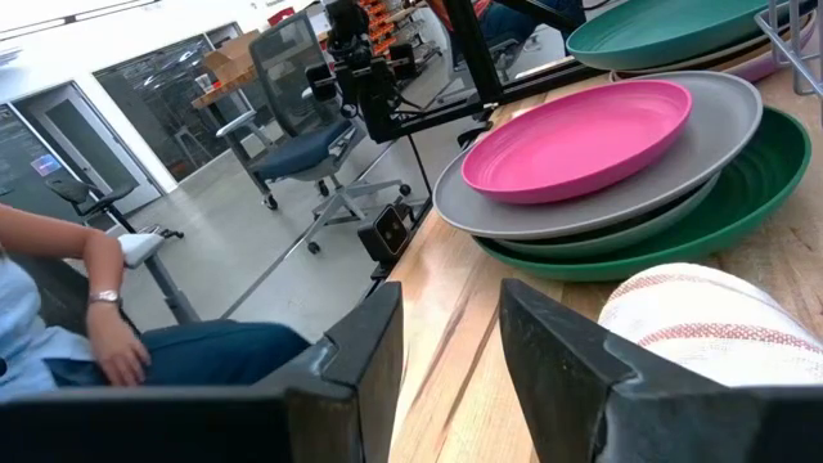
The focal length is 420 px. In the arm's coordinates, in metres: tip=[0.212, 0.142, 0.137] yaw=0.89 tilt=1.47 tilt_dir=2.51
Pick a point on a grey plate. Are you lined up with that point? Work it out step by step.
Grey plate: pixel (643, 188)
Spot straight below the gripper: below the picture
Offset right in the picture ~ 0.122 m
Offset up in the picture ~ 0.181 m
Picture right, in the arm's axes = (cos(yaw), sin(yaw)) = (cos(0.89), sin(0.89)) = (0.629, 0.777)
Picture up, in the arm's axes = (-sin(yaw), cos(yaw)) = (-0.777, 0.629)
Move = offset right * picture right + offset up * picture up = 0.122 * (0.629, 0.777) + 0.181 * (-0.777, 0.629) = (-0.064, 0.209) m
New position = tip + move = (0.212, 0.142) + (-0.064, 0.209) = (0.148, 0.351) m
Distance to move = sqrt((-0.064)**2 + 0.209**2) = 0.219 m
Lined up (within 0.02 m)? 0.219 >= 0.02, so no
